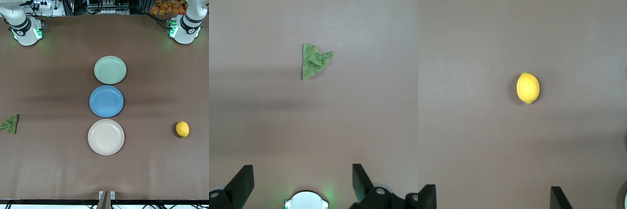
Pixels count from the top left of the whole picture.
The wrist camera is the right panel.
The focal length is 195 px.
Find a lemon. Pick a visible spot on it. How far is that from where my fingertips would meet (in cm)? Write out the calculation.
Where the fingertips would meet: pixel (493, 195), depth: about 16.4 cm
Lemon: pixel (528, 88), depth: about 54.7 cm
Ahead = object depth - fingertip depth = 54.7 - 16.4 = 38.3 cm
Right of the fingertips: about 7.6 cm
Down from the fingertips: about -15.9 cm
Straight-line distance = sqrt(ahead^2 + right^2 + down^2) = sqrt(38.3^2 + 7.6^2 + (-15.9)^2) = 42.2 cm
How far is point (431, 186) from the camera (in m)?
0.142
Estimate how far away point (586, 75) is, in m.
0.579
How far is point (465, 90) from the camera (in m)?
0.593
